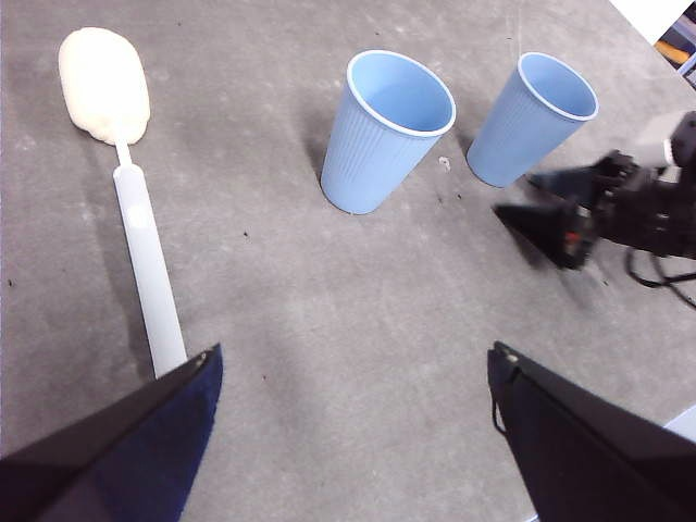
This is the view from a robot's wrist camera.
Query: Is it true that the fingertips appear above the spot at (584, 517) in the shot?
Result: Yes.
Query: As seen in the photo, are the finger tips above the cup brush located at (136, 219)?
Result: No.
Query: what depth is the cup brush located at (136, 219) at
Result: About 31.2 cm.
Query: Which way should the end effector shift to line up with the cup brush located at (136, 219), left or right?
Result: Left.
